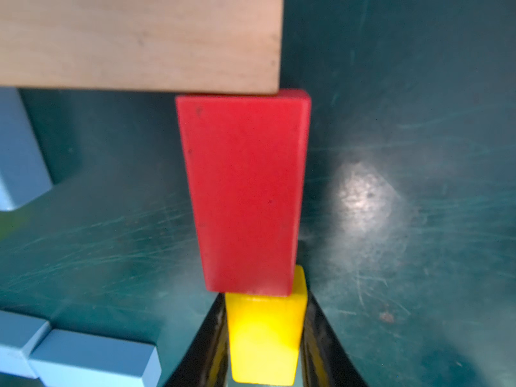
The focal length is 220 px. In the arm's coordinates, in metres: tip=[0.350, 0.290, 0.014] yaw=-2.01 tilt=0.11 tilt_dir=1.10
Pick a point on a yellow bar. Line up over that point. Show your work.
Yellow bar: pixel (264, 319)
Where the gripper would land: (266, 314)
Offset right in the picture ≈ -0.001 m
Offset up in the picture ≈ 0.015 m, after correcting for the viewing angle (in raw pixels, the point is below the landing spot)
Picture right, in the arm's axes = (cos(yaw), sin(yaw)) = (cos(-2.01), sin(-2.01)) = (-0.425, -0.905)
Picture up, in the arm's axes = (-sin(yaw), cos(yaw)) = (0.905, -0.425)
Move = offset right × picture right + offset up × picture up = -0.001 × (-0.425, -0.905) + 0.015 × (0.905, -0.425) = (0.014, -0.005) m
New position = tip + move = (0.350, 0.290) + (0.014, -0.005) = (0.364, 0.285) m
Distance to move = √(0.014² + (-0.005)²) = 0.015 m
Lined up before the move (within 0.02 m)? 0.015 < 0.02, so yes
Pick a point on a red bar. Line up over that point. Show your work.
Red bar: pixel (253, 233)
Where the gripper would land: (266, 314)
Offset right in the picture ≈ -0.004 m
Offset up in the picture ≈ 0.052 m
Picture right, in the arm's axes = (cos(yaw), sin(yaw)) = (cos(-2.01), sin(-2.01)) = (-0.425, -0.905)
Picture up, in the arm's axes = (-sin(yaw), cos(yaw)) = (0.905, -0.425)
Move = offset right × picture right + offset up × picture up = -0.004 × (-0.425, -0.905) + 0.052 × (0.905, -0.425) = (0.049, -0.018) m
New position = tip + move = (0.350, 0.290) + (0.049, -0.018) = (0.399, 0.272) m
Distance to move = √(0.049² + (-0.018)²) = 0.052 m
Lined up before the move (within 0.02 m)? 0.052 ≥ 0.02, so no
